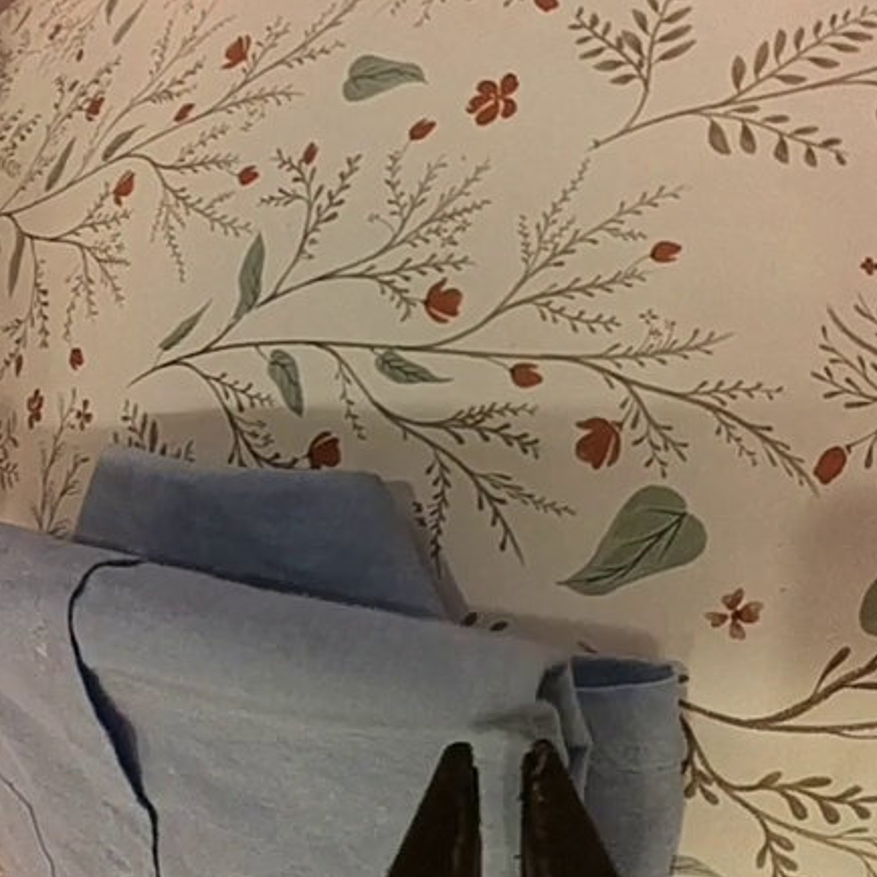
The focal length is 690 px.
1. Quick check: fingertips to the blue cloth located at (215, 692), along the approach axis, how far?
43mm
2. The blue cloth located at (215, 692) — left of the gripper or not? Reply YES or NO.
YES
